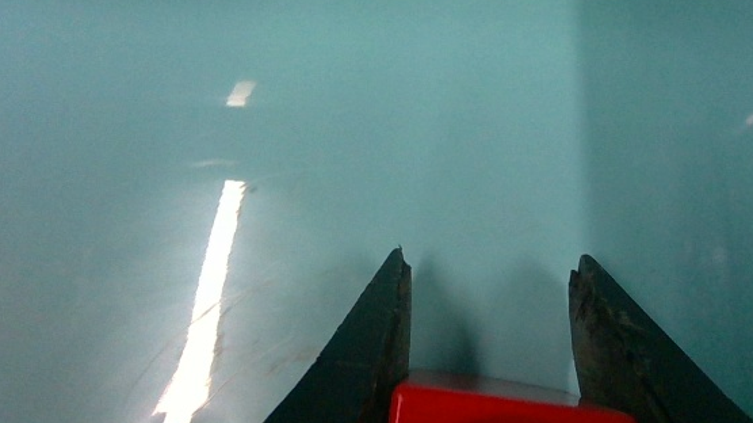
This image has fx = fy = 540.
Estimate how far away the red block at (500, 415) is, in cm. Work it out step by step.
Real size ≈ 3.1 cm
Endpoints: (390, 415), (627, 415)
Size in pixels = 627 − 390 = 237 px
Depth = focal length × real size ÷ size in pixels = 540 × 3.1 ÷ 237 = 7.1 cm
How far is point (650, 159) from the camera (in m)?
0.12
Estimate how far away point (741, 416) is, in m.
0.07
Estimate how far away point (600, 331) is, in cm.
8.2
